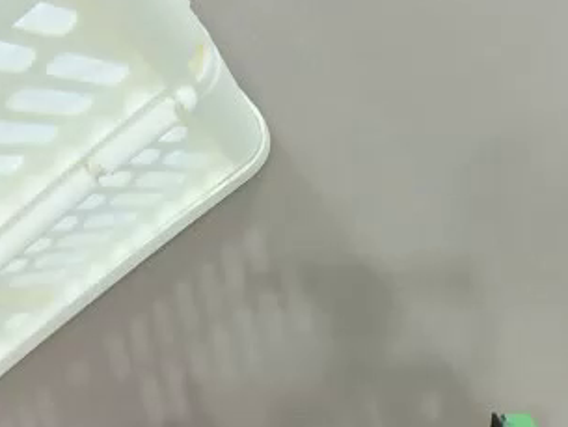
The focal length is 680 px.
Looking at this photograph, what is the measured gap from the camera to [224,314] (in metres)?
0.250

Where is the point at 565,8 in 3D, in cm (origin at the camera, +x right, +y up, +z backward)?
(11.6, 8.6, -25.6)

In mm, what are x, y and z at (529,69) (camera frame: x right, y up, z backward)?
(97, 58, -253)

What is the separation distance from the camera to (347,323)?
9.61 inches

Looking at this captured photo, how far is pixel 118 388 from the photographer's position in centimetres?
25.0

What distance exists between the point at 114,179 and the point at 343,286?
100 mm

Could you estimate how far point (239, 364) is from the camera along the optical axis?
0.808 ft

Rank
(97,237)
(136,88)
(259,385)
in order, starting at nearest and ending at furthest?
(136,88)
(97,237)
(259,385)

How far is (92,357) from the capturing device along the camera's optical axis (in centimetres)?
25.4

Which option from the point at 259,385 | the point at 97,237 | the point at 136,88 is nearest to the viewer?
the point at 136,88

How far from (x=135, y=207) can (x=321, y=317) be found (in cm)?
8.0

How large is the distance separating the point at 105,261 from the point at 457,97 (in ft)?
0.479

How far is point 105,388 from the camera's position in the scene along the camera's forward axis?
251 millimetres

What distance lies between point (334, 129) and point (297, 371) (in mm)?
93

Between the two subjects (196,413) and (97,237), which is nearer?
(97,237)

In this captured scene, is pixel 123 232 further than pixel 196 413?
No

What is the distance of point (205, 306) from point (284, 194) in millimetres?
52

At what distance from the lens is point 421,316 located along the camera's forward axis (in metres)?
0.241

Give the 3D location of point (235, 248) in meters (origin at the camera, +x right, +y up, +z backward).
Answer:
(-0.018, -0.013, -0.254)

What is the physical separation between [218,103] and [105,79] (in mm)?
56

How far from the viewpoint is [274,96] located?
0.263m

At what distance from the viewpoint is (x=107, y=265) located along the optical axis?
0.238m
